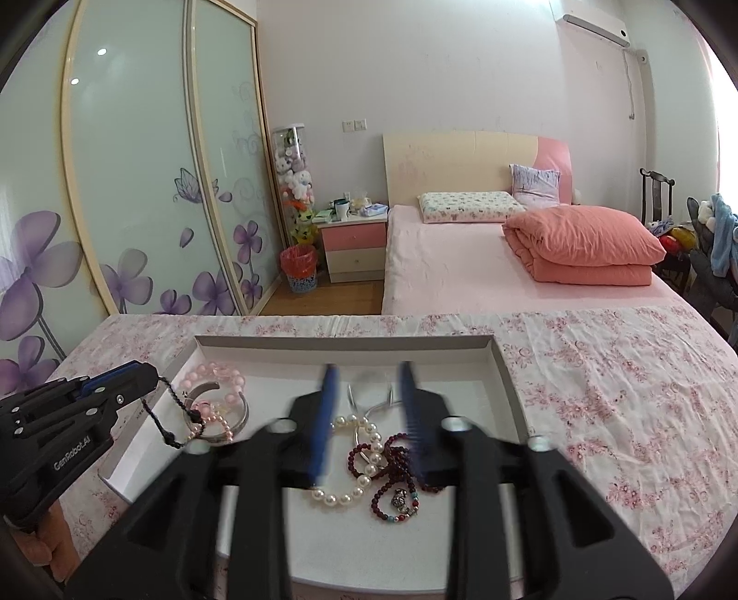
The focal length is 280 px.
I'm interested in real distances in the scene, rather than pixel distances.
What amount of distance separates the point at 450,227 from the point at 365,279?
2.426ft

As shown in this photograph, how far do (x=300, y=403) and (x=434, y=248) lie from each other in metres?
1.29

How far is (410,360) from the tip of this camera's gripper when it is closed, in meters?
0.14

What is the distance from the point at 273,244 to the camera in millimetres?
2069

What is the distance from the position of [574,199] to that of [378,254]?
165.4 centimetres

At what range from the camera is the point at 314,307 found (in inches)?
71.20

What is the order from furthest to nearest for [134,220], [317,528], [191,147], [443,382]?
[191,147] > [134,220] > [443,382] > [317,528]

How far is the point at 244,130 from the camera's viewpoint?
155.9 cm

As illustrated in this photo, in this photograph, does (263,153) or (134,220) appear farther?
(263,153)

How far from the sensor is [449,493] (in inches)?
6.03

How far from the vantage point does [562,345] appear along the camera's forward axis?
0.851 feet

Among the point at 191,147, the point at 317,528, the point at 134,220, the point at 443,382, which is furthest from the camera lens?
the point at 191,147

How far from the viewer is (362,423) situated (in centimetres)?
20.5

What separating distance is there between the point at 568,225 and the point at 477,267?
42.8 cm

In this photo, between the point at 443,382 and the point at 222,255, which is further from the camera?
the point at 222,255

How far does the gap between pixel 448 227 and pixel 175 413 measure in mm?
1541

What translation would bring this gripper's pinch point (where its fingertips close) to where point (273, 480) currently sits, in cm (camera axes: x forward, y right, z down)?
(-7.4, -2.4, 0.6)

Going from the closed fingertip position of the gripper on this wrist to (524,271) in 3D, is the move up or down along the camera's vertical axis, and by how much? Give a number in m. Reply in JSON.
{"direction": "up", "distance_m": 0.150}

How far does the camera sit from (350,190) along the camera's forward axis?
6.720ft

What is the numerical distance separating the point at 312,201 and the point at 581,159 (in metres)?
2.26

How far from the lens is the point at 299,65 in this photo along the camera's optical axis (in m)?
1.56

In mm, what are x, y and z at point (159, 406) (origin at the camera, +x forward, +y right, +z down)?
(216, -211, 108)

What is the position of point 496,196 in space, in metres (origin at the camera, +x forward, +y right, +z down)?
(1.699, 0.870, -0.697)

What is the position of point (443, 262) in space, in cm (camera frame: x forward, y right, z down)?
(116.5, 31.8, -15.4)

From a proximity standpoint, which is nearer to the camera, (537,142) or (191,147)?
(191,147)

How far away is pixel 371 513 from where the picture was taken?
5.81 inches

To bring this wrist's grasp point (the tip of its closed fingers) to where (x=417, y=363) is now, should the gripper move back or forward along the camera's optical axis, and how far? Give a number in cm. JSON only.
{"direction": "forward", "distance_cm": 13.0}
